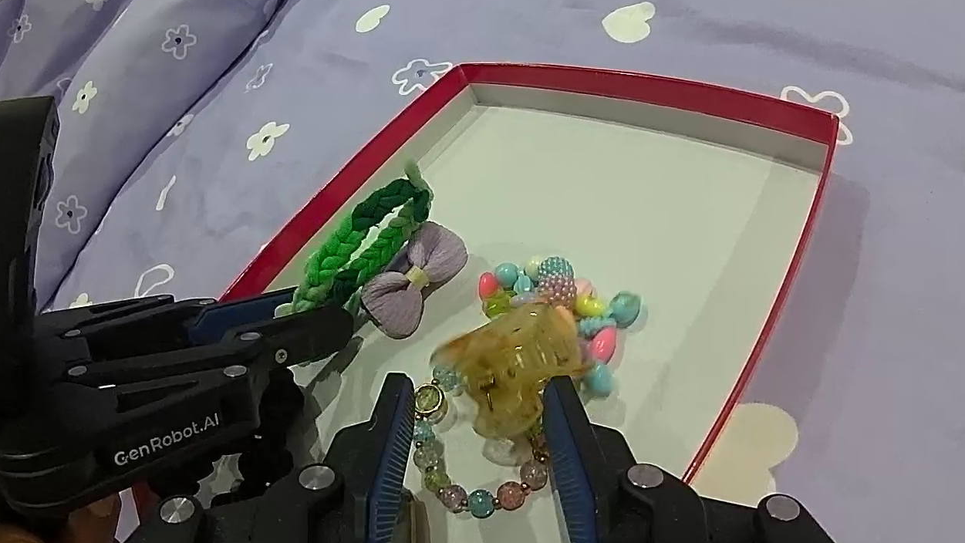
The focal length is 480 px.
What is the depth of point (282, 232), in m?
0.229
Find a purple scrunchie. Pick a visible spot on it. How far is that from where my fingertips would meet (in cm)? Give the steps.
Where the fingertips would meet: at (475, 396), depth ≈ 12.9 cm
Purple scrunchie: at (433, 255), depth ≈ 19.3 cm
Ahead = object depth − fingertip depth = 19.3 − 12.9 = 6.4 cm
Right of the fingertips ≈ -1.7 cm
Down from the fingertips ≈ -4.1 cm
Total distance = √(ahead² + right² + down²) = √(6.4² + (-1.7)² + (-4.1)²) = 7.8 cm
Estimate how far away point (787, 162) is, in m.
0.160
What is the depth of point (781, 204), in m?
0.151
